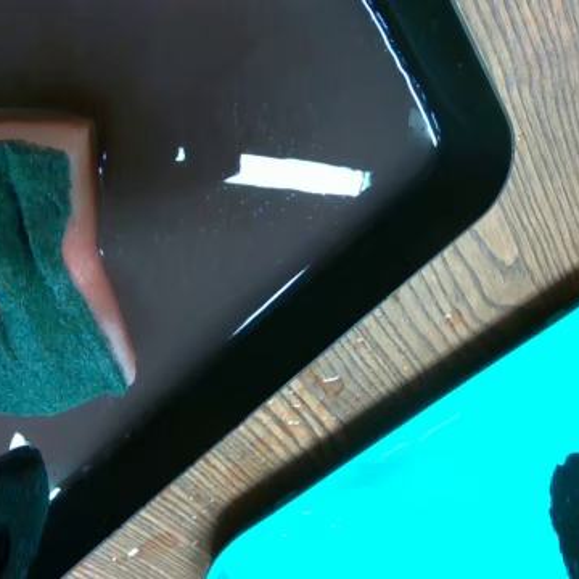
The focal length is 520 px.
### Is the dark tray at (340,82) leftwards compared to the claw?
Nope.

### Looking through the wrist camera, do I go up or down to face the sponge at (0,190) head-on?
Up.

### Up or down from the gripper's aim in the wrist cam: how far to the dark tray at (340,82) (centimeters)?
5.7cm up.

### Along the tool's pointing axis, how far past the tip is the light blue plate at (430,509) (centimeters)?
15.5cm.

### How far forward until the jaws are level with the dark tray at (340,82) (centimeters)?
13.1cm.

### Left or right: where is the sponge at (0,190) relative to the jaws?
Left.

### How far does the arm still need to advance before the fingertips are even with the sponge at (0,190) (centimeters)?
6.8cm.

